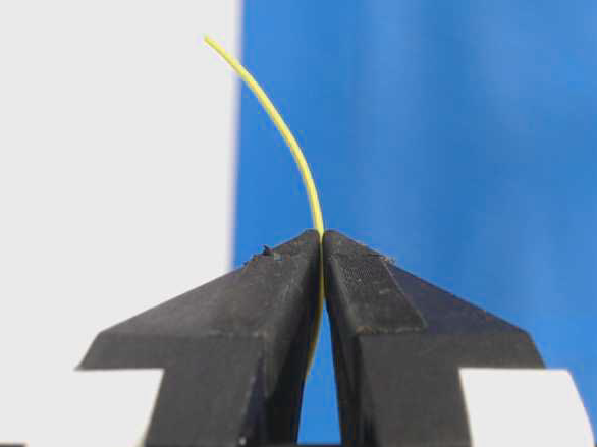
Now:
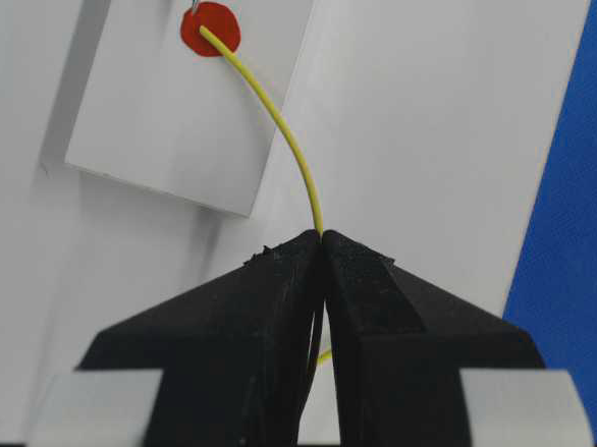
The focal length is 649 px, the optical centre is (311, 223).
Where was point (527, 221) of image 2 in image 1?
[232, 211]
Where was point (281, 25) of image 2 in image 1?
out of view
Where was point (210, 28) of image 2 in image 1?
out of view
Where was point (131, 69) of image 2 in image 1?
out of view
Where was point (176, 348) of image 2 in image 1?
on the gripper
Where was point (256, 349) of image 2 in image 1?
on the gripper
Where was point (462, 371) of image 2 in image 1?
on the gripper
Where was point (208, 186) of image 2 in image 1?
out of view
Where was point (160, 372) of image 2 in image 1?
on the gripper
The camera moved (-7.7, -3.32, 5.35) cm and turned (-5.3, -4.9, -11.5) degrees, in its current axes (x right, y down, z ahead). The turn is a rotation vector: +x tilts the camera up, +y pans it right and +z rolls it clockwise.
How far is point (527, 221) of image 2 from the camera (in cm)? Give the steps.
Same point in image 1: (232, 211)
Lens distortion: small
Corrected for the turn = (232, 211) rotated by (5.3, 4.9, 11.5) degrees = (297, 141)
Parallax in x = 297 − 527 = -230 px
Pixels from centre = 297 − 311 = -14 px
Depth = (focal length × move right − pixels from centre × move ahead) ÷ parallax = (649 × (-7.7) − (-14) × 5.35) ÷ (-230) = (-4997.3 − (-74.9)) ÷ (-230) = -4922.4 ÷ (-230) = 21.4 cm
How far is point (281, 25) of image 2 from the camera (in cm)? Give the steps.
Same point in image 1: out of view, so can't triangulate
Estimated depth ≈ 18.4 cm
